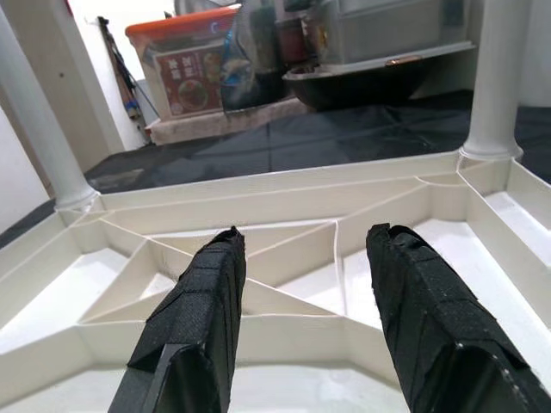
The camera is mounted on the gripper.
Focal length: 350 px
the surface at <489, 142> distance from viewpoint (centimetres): 32.0
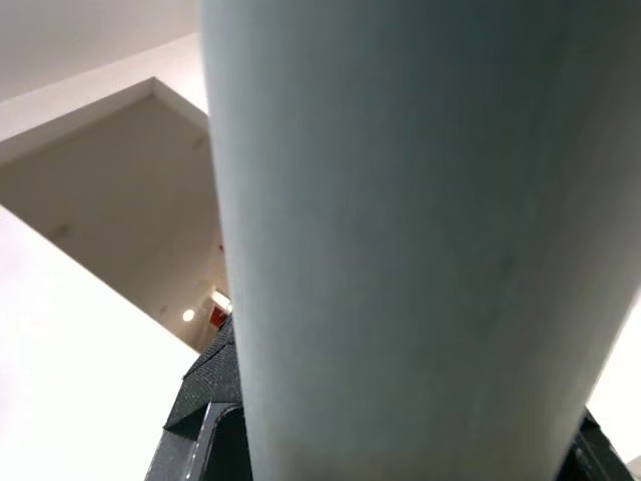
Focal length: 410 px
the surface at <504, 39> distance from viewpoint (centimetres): 3.5
